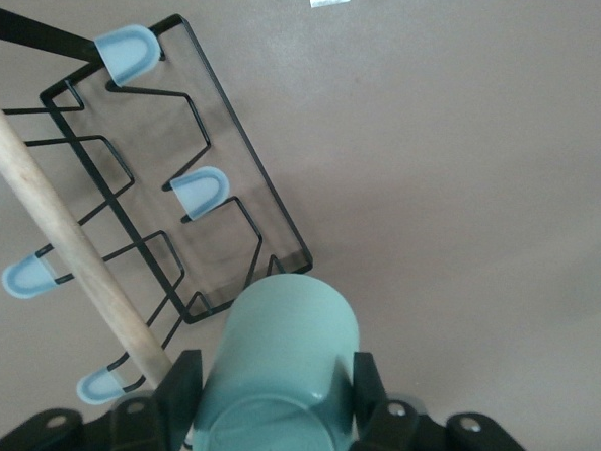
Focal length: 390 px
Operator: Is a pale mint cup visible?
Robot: Yes
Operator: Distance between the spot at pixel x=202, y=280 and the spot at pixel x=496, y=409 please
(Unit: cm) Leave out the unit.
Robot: 32.2
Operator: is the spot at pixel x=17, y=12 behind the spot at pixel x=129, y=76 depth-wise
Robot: Yes
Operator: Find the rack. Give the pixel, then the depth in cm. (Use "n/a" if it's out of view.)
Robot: x=181, y=226, 34.7 cm
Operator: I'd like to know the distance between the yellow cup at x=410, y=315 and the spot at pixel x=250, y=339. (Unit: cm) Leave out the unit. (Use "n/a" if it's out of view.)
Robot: n/a
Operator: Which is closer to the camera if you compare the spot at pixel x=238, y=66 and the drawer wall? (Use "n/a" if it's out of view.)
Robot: n/a
